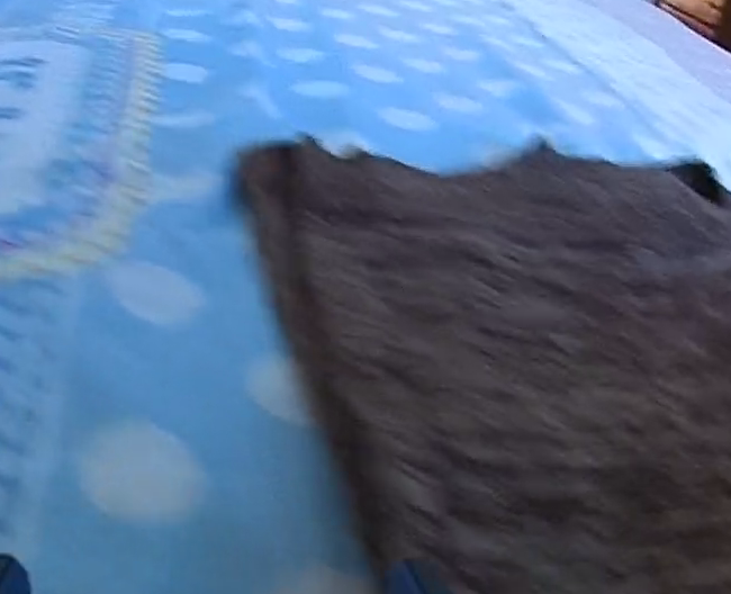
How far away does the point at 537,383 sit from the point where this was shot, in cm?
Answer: 20.7 centimeters
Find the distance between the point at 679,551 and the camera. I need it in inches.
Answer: 6.7 inches
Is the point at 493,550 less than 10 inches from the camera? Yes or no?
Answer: yes
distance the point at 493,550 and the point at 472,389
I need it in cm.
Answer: 4.9 centimeters
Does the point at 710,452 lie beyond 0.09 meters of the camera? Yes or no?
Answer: yes
